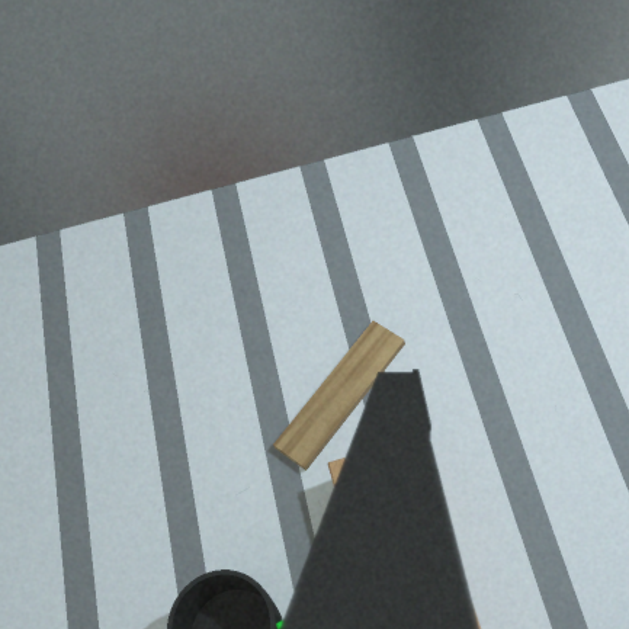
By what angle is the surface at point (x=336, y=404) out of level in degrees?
Around 0 deg.

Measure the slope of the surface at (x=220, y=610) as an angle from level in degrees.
Around 0 deg.

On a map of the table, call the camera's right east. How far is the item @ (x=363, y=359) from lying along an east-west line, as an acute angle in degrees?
Around 52 deg.

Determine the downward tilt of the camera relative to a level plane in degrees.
Around 61 deg.

